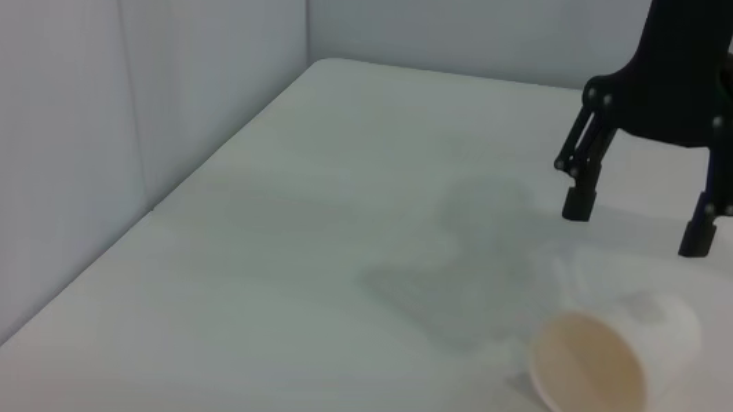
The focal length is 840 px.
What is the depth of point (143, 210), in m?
0.678
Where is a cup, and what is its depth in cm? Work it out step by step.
Location: (604, 363)
Opposite edges: (574, 311), (659, 397)
Size in pixels = sqrt((659 - 574)^2 + (397 - 311)^2) = 121 px
Physical size: about 6.6 cm
Distance from the camera = focal length * physical size / size in pixels = 840 * 6.6 / 121 = 45.8 cm
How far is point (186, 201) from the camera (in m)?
0.695
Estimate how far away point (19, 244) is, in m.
0.538
